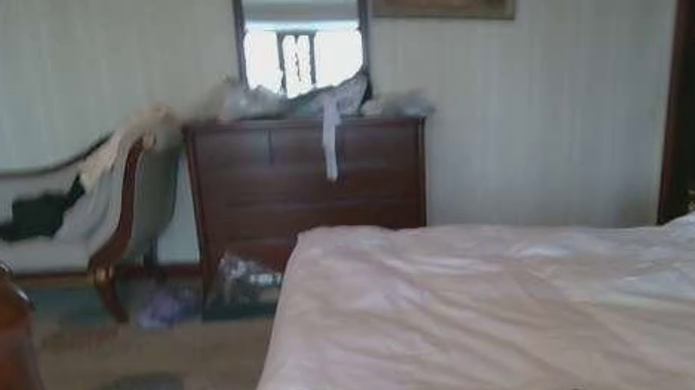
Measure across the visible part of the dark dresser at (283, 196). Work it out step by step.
Physical size ~ 115.0 cm
Opposite edges: (196, 208), (424, 179)
Size in pixels = sqrt((424 - 196)**2 + (208 - 179)**2) = 230 px
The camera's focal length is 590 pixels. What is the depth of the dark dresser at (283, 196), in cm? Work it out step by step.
Distance = focal length * physical size / size in pixels = 590 * 115.0 / 230 = 295.0 cm
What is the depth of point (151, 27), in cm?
309.2
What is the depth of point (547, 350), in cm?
80.4
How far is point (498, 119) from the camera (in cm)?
347.2
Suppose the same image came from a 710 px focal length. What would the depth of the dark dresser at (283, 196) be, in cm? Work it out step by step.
Distance = focal length * physical size / size in pixels = 710 * 115.0 / 230 = 355.0 cm
